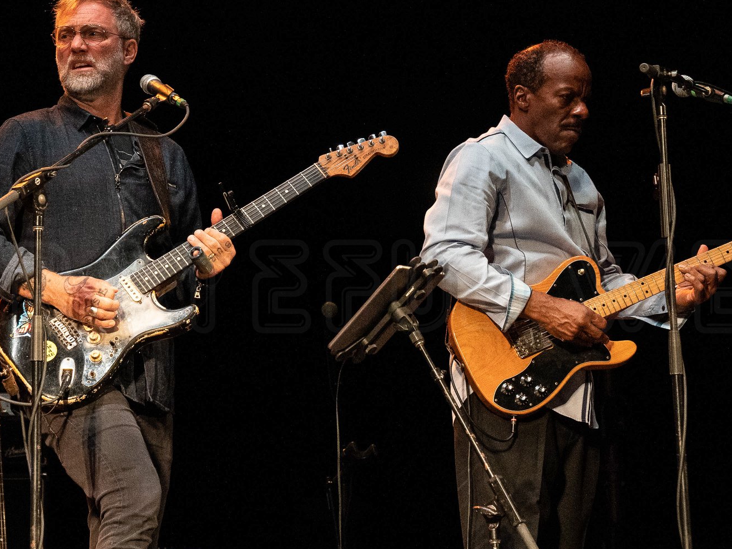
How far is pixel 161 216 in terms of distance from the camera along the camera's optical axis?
7.27 metres

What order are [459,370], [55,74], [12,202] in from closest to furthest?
[12,202] → [459,370] → [55,74]

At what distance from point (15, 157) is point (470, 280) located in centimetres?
156

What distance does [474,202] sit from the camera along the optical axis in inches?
293

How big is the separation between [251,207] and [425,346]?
1246 mm

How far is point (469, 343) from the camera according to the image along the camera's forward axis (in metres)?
7.36

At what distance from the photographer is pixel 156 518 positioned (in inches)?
257

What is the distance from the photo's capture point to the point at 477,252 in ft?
24.0

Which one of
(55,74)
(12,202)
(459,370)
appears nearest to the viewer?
(12,202)

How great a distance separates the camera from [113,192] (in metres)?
7.27

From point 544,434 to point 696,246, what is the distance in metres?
5.05

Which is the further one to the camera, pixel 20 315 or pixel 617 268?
pixel 617 268

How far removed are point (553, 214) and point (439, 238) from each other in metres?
0.45

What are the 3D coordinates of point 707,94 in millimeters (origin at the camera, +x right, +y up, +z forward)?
(1079, 568, 6859)

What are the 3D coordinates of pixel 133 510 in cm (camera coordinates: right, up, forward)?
(-68, -69, 636)

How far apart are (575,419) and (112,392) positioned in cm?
158

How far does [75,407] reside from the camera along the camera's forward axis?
6.69 metres

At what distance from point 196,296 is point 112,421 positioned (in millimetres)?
868

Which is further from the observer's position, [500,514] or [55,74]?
[55,74]

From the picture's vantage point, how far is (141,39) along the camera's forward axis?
12.0 metres

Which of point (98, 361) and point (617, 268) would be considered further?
point (617, 268)

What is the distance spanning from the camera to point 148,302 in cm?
697

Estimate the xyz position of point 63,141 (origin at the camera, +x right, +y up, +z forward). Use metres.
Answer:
(-1.02, 0.45, 7.34)
